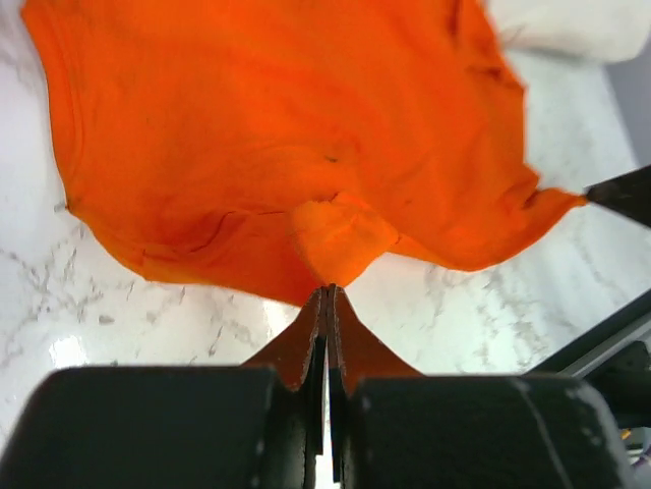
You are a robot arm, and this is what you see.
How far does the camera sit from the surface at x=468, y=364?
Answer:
~43.2 centimeters.
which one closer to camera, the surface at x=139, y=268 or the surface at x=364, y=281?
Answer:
The surface at x=139, y=268.
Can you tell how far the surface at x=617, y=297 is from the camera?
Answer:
~55.6 centimeters.
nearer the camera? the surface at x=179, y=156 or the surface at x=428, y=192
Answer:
The surface at x=179, y=156.
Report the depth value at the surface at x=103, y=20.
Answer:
~32.5 centimeters.
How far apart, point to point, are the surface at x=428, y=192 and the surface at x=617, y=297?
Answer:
~34.7 centimeters.
